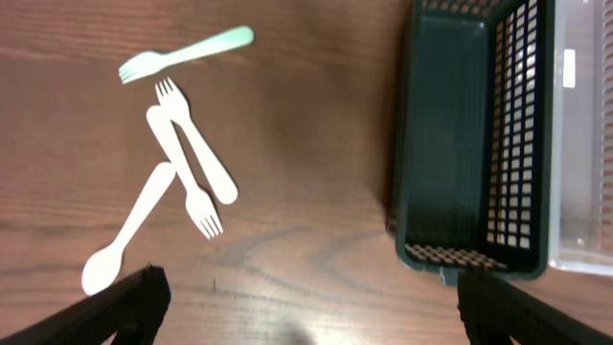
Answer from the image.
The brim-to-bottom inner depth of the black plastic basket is 9 cm.
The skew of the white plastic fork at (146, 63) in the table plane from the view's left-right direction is 19 degrees.
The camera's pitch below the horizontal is 84 degrees.
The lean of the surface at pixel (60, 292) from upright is 90 degrees.
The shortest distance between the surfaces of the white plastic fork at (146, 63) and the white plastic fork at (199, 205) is 4 cm.
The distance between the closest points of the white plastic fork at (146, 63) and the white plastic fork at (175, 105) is 1 cm.
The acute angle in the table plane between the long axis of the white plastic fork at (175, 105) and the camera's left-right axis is 58 degrees.
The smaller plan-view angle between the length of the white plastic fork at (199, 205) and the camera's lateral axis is 62 degrees.
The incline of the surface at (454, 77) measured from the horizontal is 0 degrees.
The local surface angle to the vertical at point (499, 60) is 4 degrees.
